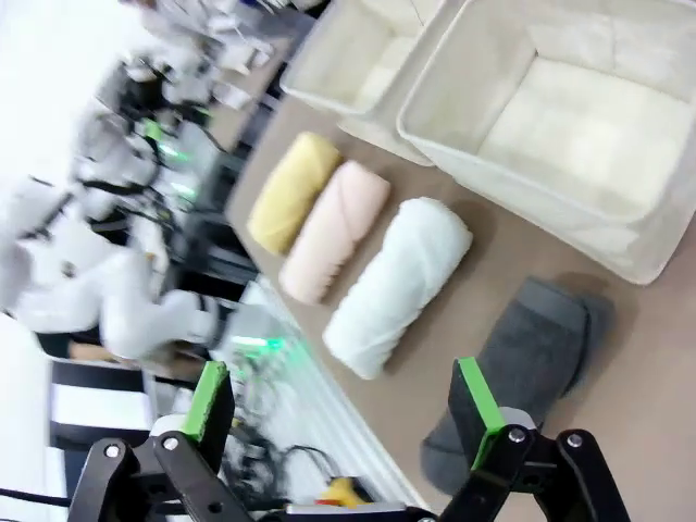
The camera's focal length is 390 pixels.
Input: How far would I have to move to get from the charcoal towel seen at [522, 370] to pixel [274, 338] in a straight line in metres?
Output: 0.724
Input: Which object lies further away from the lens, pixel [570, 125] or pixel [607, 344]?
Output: pixel [570, 125]
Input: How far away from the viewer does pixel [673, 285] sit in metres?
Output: 0.262
